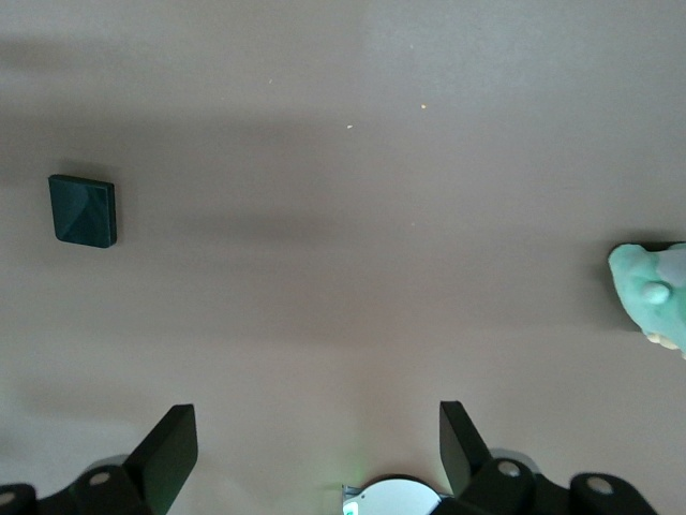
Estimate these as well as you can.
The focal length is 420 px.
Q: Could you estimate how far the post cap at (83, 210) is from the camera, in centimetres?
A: 50.5 cm
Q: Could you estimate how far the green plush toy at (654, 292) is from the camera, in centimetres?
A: 42.1 cm
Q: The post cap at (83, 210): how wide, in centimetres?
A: 7.7 cm
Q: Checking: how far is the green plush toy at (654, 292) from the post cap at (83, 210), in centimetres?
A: 65.1 cm
